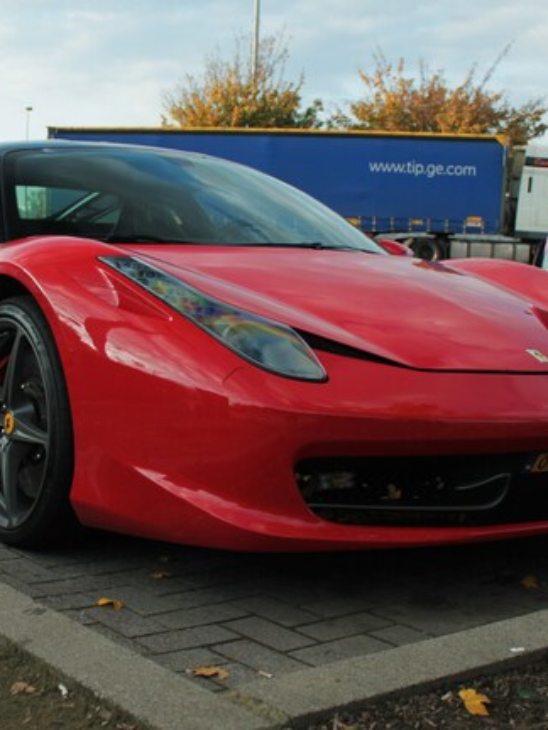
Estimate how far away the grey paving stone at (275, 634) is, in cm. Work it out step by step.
Edges: (223, 625), (315, 643)
Actual size ≈ 23.0 cm
Size in the image = √((315 - 223)² + (643 - 625)²) = 94 px
Focal length ≈ 1120 px
Distance = focal length · actual size / size in the image = 1120 · 23.0 / 94 = 274.0 cm
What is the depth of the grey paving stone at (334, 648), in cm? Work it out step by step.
Edges: (295, 659), (381, 640)
Actual size ≈ 21.1 cm
Size in the image = √((381 - 295)² + (659 - 640)²) = 88 px
Distance = focal length · actual size / size in the image = 1120 · 21.1 / 88 = 268.5 cm
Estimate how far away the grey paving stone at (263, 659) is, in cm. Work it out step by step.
Edges: (212, 648), (302, 666)
Actual size ≈ 21.2 cm
Size in the image = √((302 - 212)² + (666 - 648)²) = 92 px
Distance = focal length · actual size / size in the image = 1120 · 21.2 / 92 = 258.1 cm
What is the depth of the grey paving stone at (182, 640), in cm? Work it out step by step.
Edges: (143, 647), (232, 631)
Actual size ≈ 21.8 cm
Size in the image = √((232 - 143)² + (647 - 631)²) = 90 px
Distance = focal length · actual size / size in the image = 1120 · 21.8 / 90 = 271.3 cm
